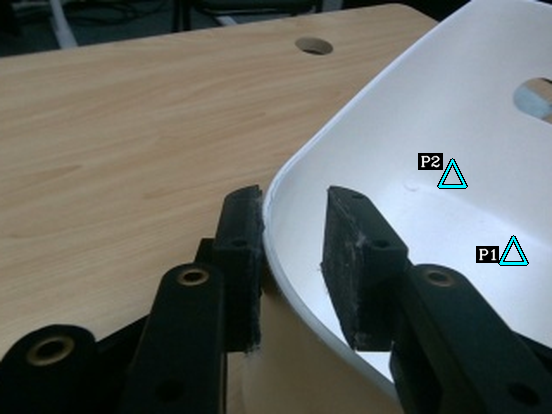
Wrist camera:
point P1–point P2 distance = 6.8 cm
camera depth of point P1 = 26.8 cm
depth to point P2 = 27.5 cm
